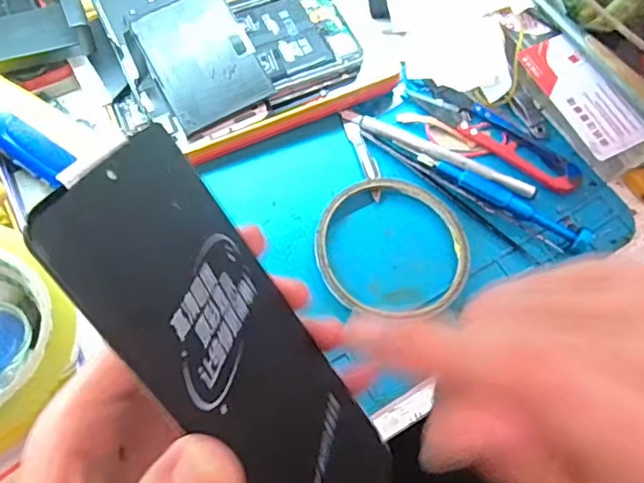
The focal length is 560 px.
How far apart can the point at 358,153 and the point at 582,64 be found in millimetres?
151

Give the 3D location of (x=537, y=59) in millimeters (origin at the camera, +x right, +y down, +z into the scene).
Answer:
(135, -115, 352)

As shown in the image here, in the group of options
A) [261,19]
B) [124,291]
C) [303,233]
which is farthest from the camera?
[261,19]

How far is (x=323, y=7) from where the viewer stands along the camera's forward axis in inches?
14.38

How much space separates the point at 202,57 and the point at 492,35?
0.19 m

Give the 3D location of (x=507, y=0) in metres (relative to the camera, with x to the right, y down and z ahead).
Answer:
(0.122, -0.160, 0.365)

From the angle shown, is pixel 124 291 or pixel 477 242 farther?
pixel 477 242

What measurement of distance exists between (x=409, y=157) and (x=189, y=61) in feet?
0.48

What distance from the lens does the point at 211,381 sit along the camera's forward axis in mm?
150

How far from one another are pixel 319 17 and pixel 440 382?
0.940ft

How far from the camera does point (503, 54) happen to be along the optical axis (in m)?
0.36

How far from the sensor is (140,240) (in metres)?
0.14

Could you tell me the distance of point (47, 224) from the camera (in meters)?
0.12

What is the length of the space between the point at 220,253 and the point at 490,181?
214 millimetres

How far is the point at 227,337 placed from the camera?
16.3 centimetres

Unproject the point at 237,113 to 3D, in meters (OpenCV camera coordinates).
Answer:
(-0.051, -0.077, 0.326)

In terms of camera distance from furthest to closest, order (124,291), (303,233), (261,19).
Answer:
(261,19), (303,233), (124,291)

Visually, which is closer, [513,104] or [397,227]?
[397,227]

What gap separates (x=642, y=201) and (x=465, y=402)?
27.5 cm

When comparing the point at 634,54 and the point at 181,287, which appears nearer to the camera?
the point at 181,287

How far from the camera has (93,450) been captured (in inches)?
6.88

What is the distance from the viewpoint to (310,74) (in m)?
0.34

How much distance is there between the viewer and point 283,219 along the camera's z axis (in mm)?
324
